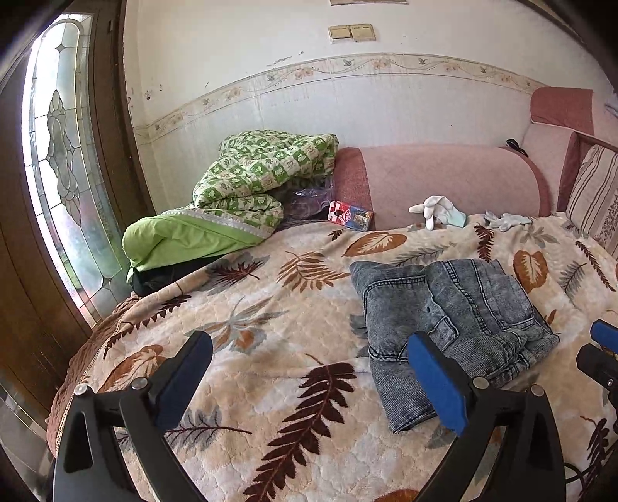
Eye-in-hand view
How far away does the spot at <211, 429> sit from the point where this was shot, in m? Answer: It's 0.196 m away.
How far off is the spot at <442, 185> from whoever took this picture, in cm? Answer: About 55.9 cm.
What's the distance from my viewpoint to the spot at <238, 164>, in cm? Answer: Maybe 59.2 cm.
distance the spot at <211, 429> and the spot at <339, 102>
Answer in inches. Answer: Approximately 38.1 in.
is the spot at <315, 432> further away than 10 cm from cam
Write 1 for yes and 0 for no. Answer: 1
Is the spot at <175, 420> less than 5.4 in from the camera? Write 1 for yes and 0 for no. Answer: 1
